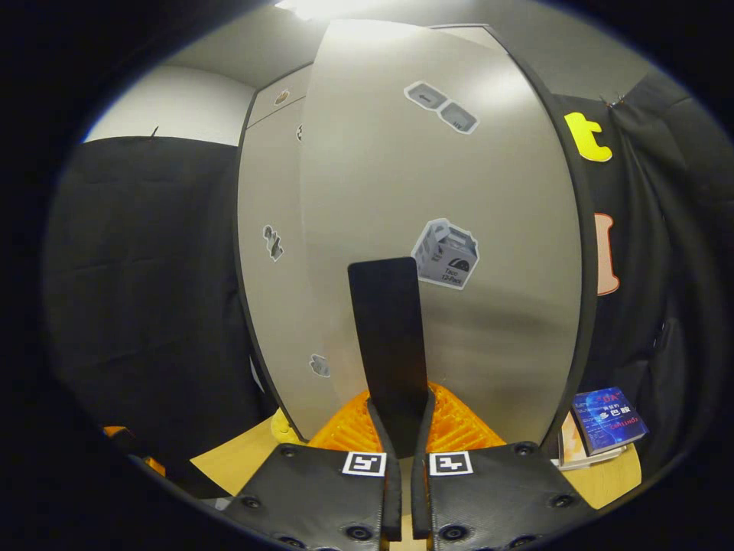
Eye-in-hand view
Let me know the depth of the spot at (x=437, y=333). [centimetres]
~13.7 centimetres.
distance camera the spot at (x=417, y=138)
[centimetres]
~12.2 centimetres.
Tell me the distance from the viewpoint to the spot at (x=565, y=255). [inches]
~3.9 inches.
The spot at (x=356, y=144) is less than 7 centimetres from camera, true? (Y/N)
N.
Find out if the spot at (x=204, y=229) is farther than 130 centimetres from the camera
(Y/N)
N.
